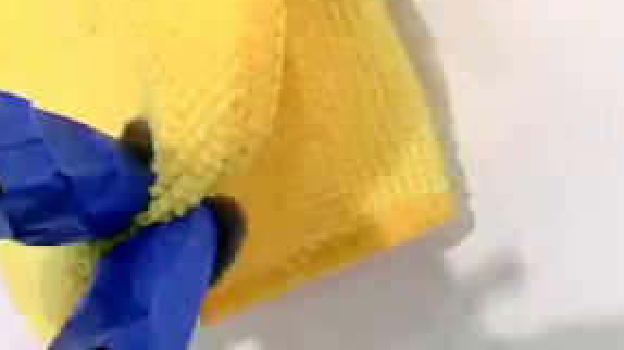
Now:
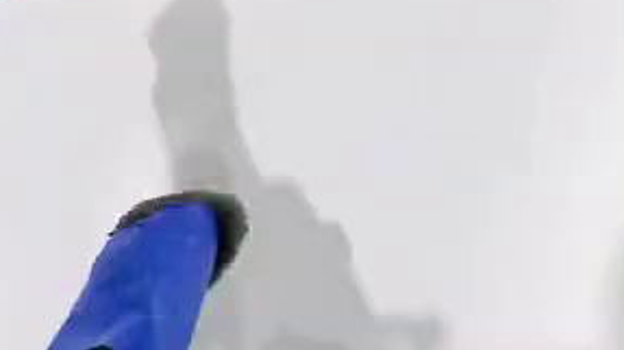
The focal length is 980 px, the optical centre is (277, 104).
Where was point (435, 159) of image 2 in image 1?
[518, 209]
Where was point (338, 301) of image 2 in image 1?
out of view
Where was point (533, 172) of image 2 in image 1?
[612, 187]
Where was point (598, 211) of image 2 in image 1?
out of view
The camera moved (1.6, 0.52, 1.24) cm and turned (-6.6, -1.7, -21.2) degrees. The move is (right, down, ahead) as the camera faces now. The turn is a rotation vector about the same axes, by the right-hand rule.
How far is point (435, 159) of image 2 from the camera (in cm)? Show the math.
Match in image 1: (518, 209)
Lens distortion: small
Without the rotation = (518, 209) rotated by (6.6, 1.7, 21.2) degrees = (512, 184)
Disparity in x = 512 - 435 = 77 px
Pixels from centre = 512 - 277 = 235 px
Depth = (focal length · move right - pixels from centre · move ahead) / disparity = (980 · 1.6 - 235 · 1.24) / 77 = (1568 - 291.4) / 77 = 1276.6 / 77 = 16.6 cm
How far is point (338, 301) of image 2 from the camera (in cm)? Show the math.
Match in image 1: out of view, so can't triangulate
Depth ≈ 18.5 cm
